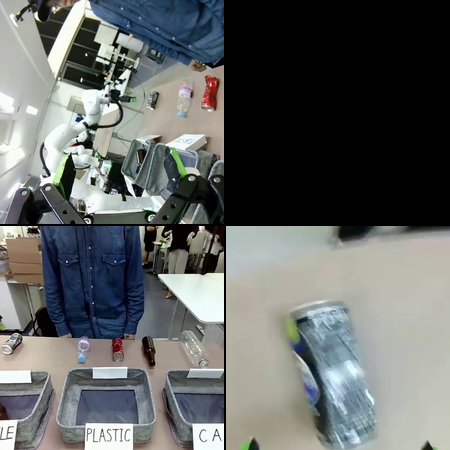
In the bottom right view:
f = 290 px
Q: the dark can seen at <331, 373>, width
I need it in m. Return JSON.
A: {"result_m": 0.048}
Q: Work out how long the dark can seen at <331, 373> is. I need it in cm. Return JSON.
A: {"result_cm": 11.8}
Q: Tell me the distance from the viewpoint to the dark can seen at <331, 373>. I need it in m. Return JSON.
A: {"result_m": 0.220}
